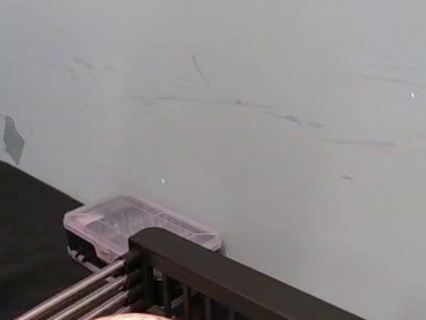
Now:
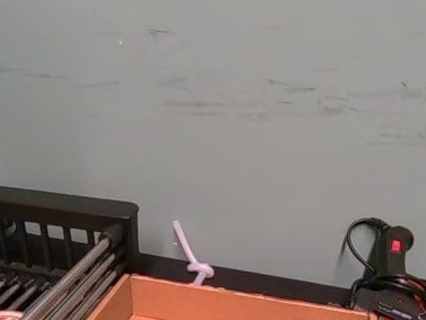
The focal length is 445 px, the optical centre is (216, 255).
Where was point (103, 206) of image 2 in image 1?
out of view
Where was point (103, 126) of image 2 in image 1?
[354, 194]
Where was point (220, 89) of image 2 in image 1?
out of view
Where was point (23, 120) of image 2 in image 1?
[254, 164]
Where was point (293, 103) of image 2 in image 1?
out of view
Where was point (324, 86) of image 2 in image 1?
out of view
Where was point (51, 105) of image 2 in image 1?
[292, 155]
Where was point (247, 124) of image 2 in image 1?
out of view
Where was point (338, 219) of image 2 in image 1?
out of view
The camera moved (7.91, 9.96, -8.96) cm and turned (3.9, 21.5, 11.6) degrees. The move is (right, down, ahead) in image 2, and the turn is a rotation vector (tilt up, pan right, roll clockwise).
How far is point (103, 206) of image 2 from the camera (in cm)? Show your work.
In image 1: out of view, so can't triangulate
Estimated depth ≈ 37.9 cm
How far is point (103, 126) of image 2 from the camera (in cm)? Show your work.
In image 1: (354, 194)
Lens distortion: small
Corrected for the turn = (354, 194) rotated by (-3.9, -21.5, -11.6) degrees = (172, 218)
Shift in y = 218 - 126 = 92 px
Pixels from centre = 218 - 255 = -37 px
Depth = (focal length × move down - pixels from centre × move ahead) / shift = (445 × 9.96 - (-37) × (-8.96)) / 92 = (4432.2 - 331.52) / 92 = 4100.68 / 92 = 44.6 cm
